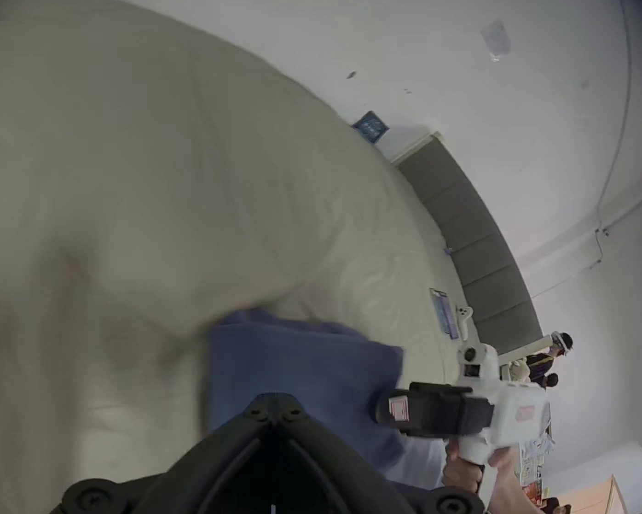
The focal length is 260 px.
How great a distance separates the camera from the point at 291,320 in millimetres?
257

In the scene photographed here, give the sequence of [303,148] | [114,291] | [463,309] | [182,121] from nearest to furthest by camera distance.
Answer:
[114,291] → [182,121] → [303,148] → [463,309]

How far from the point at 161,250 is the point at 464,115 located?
1.717 meters

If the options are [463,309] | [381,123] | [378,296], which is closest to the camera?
[378,296]

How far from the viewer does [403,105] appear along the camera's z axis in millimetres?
1201

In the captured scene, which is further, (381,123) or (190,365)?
(381,123)

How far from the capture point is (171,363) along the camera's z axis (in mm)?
150

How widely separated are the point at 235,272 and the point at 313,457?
19.7cm

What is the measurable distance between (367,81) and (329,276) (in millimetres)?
1118

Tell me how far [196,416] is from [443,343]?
0.688m

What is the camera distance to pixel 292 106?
0.643m

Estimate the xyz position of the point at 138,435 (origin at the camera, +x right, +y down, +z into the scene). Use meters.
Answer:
(-0.111, 0.111, 0.108)

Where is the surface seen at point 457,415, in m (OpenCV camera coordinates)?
(0.127, 0.134, 0.185)

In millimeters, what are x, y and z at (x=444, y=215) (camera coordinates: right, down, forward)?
(603, -208, 1188)

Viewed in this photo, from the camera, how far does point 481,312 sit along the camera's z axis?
0.967 meters

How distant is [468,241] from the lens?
108.3 cm

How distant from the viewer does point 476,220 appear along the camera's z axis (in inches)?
42.69

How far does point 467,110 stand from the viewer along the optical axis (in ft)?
4.135

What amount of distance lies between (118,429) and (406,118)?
5.173 feet

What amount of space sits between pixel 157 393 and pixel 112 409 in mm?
34

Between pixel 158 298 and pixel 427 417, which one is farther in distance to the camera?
pixel 427 417

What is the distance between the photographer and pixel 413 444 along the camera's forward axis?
12.91 inches

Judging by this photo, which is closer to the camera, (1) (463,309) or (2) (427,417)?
(2) (427,417)
